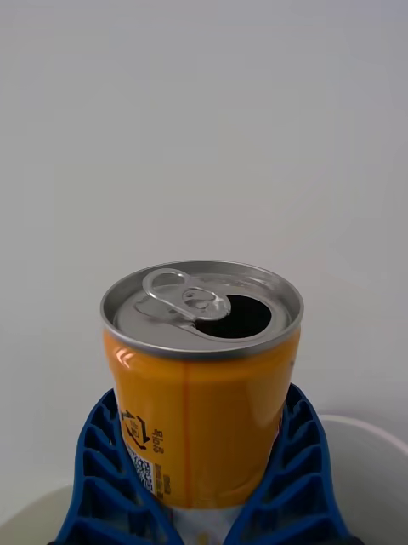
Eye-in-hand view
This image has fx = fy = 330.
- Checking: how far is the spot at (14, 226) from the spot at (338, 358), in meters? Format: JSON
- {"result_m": 0.326}
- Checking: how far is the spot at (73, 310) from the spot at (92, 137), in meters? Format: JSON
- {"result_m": 0.162}
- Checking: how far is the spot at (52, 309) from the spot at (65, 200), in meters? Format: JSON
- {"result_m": 0.109}
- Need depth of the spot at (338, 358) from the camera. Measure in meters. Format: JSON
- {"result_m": 0.297}
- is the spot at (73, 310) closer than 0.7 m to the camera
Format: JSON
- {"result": true}
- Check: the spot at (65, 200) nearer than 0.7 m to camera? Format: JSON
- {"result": true}
